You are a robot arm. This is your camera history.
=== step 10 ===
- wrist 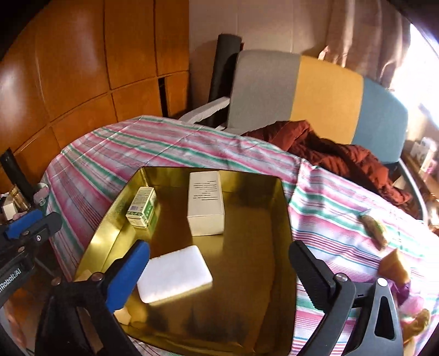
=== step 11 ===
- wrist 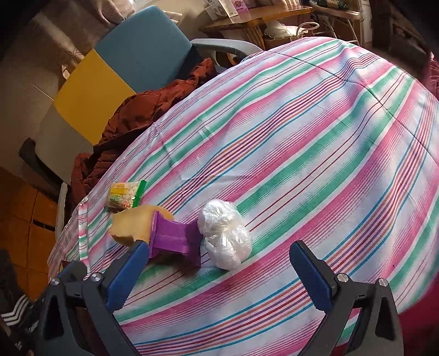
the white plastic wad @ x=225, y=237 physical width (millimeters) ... 40
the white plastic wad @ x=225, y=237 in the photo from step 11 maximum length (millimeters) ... 69
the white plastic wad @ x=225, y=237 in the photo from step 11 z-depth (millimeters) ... 147
